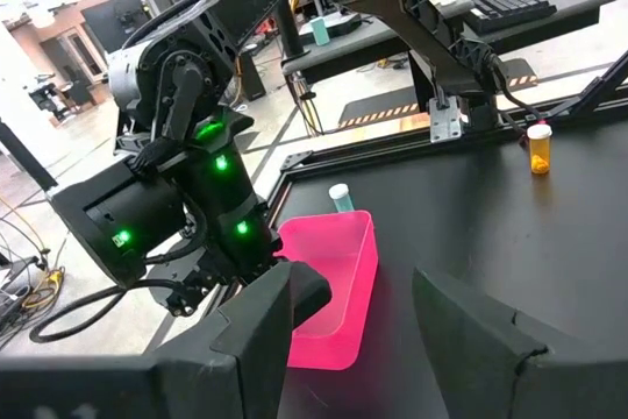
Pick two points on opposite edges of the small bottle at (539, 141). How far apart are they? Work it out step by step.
Actual size ~ 6.7 cm
Opposite edges: (539, 123), (539, 174)
Size in pixels = 174 - 123 = 51 px
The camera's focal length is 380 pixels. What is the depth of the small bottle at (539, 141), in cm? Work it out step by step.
Depth = focal length * actual size / size in pixels = 380 * 6.7 / 51 = 49.9 cm
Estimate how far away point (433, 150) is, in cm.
64.9
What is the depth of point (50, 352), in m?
2.010
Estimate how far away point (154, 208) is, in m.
0.251
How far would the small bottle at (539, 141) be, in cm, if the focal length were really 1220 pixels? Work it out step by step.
Depth = focal length * actual size / size in pixels = 1220 * 6.7 / 51 = 160.3 cm
